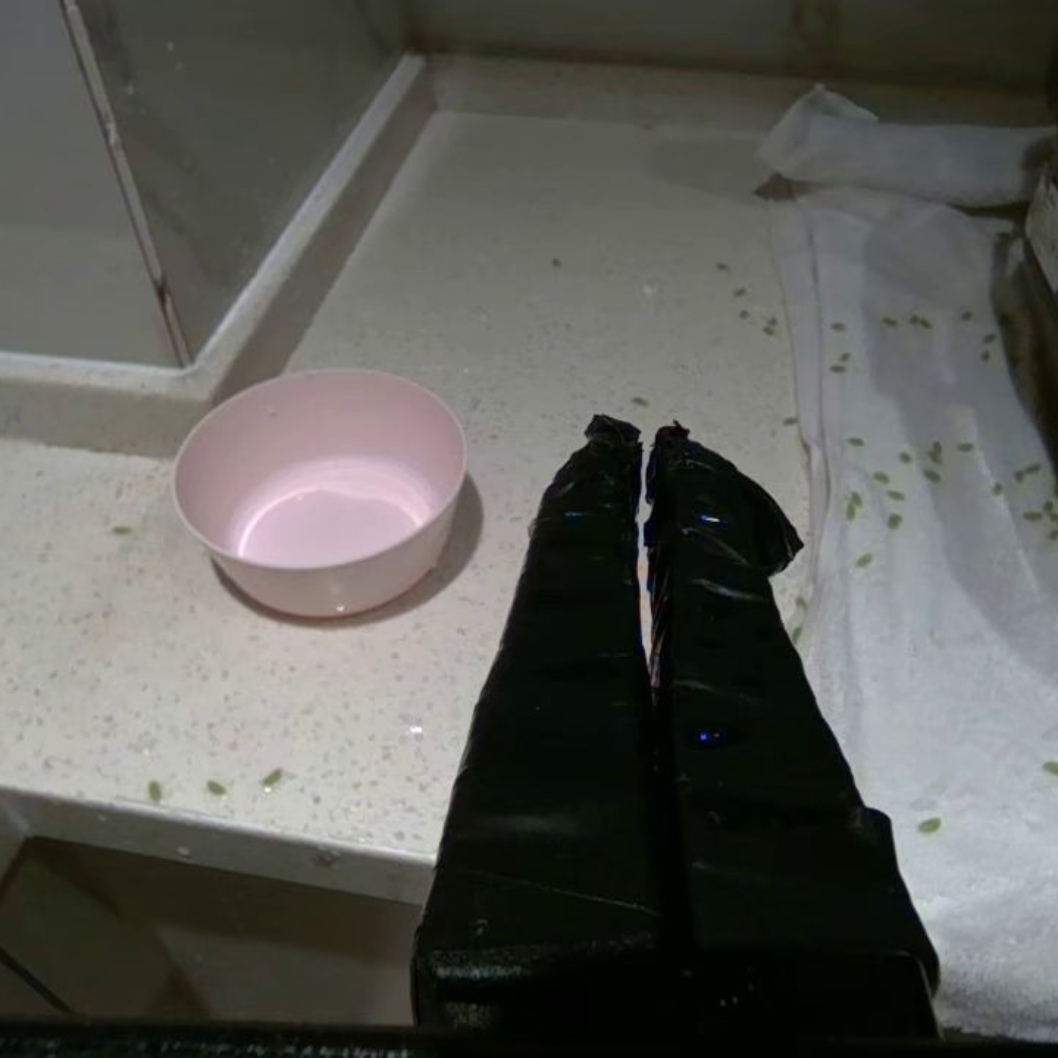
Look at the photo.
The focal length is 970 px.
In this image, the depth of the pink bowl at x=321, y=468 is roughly 44 centimeters.
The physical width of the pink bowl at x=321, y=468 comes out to 12 centimeters.
